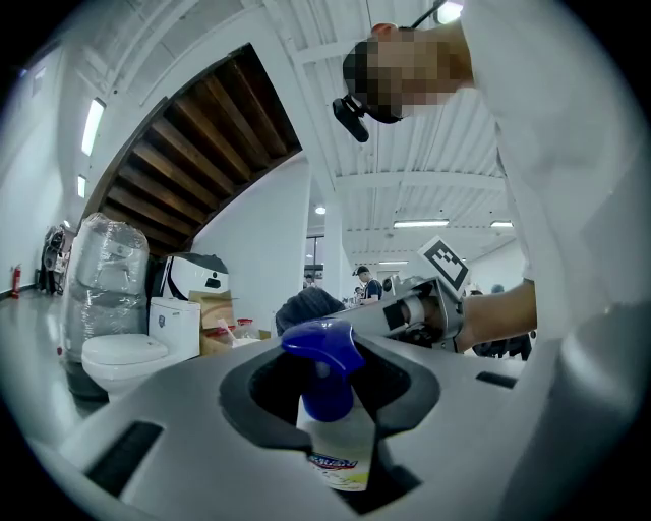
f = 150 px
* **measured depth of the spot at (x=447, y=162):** 1.67 metres.
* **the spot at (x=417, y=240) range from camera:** 4.02 metres.
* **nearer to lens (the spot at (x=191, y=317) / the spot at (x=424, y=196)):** The spot at (x=191, y=317).
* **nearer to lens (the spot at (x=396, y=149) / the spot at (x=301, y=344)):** The spot at (x=301, y=344).
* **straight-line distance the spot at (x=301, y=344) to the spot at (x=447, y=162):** 2.78 metres.
